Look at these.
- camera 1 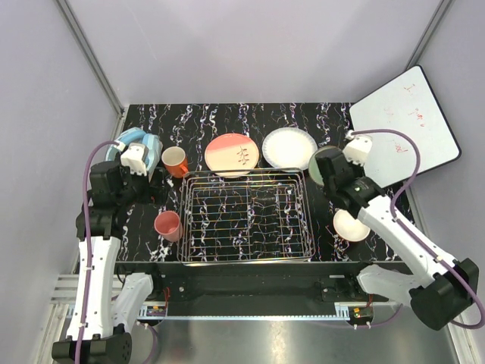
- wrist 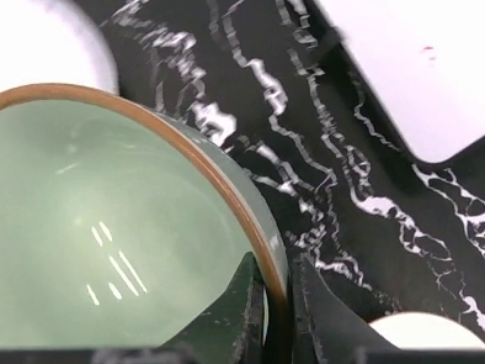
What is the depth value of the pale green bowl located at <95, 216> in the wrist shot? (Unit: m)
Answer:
approx. 0.18m
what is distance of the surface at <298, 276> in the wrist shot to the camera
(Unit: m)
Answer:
approx. 0.12m
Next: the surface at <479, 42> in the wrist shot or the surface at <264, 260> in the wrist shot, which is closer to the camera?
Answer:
the surface at <264, 260> in the wrist shot
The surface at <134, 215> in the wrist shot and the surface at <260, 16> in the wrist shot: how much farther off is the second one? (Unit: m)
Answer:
approx. 0.24m
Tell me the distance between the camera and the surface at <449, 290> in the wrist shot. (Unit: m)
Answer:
approx. 0.34m
